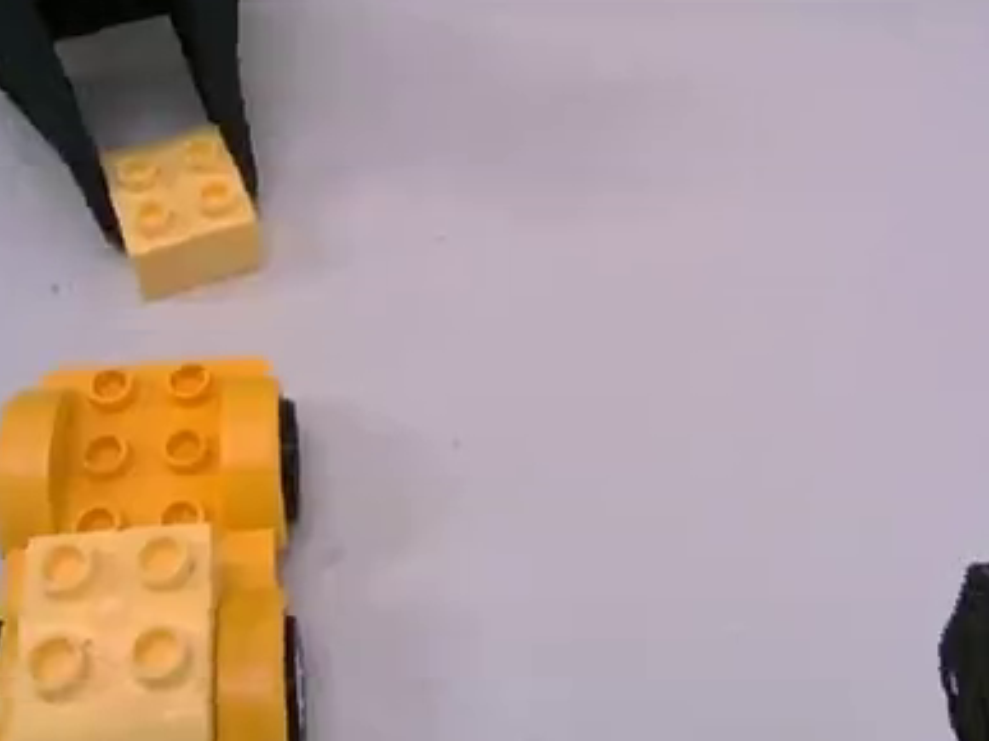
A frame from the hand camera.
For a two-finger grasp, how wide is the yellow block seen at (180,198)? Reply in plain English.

I'd say 3.1 cm.

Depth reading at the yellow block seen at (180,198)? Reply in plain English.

I'd say 25.3 cm.

